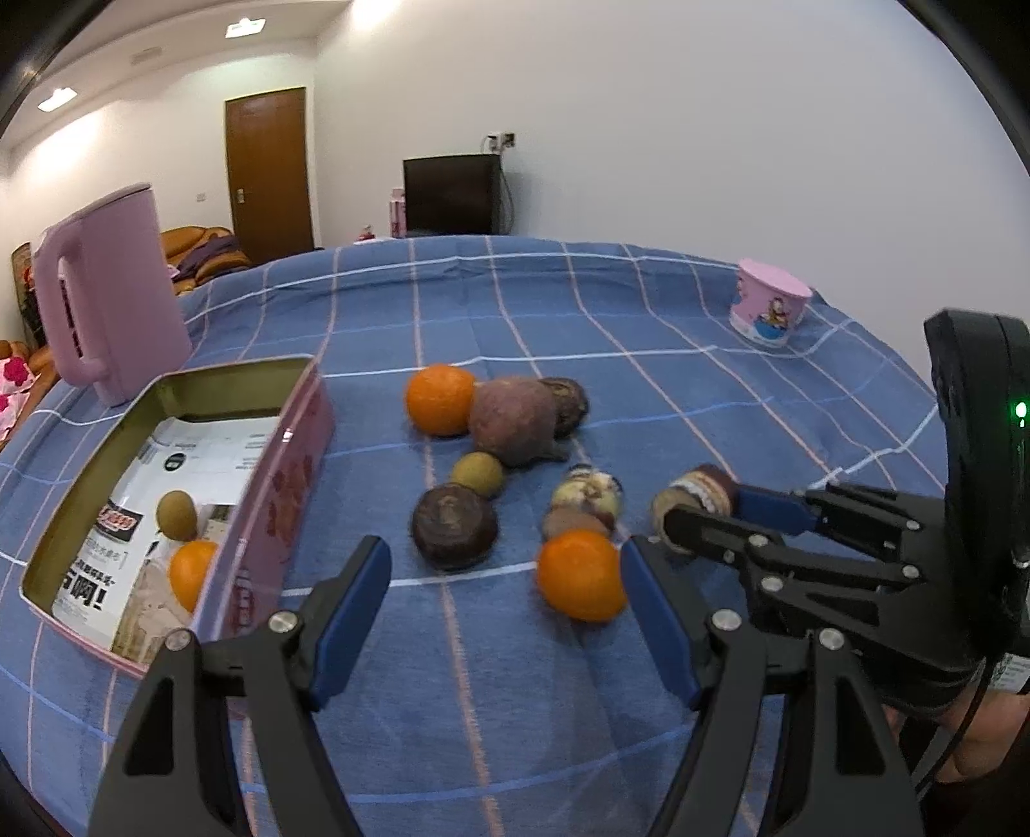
The true width of the dark fruit located at (452,521) is four centimetres.
For the purple-brown fruit located at (513,416), the width is four centimetres.
By my estimate, the orange located at (577,564) is fourteen centimetres from the camera.
Comparing how far the small pink cup and the dark fruit located at (452,521) are from the camera, the nearer is the dark fruit.
Seen from the camera, the purple-brown fruit located at (513,416) lies at a depth of nineteen centimetres.
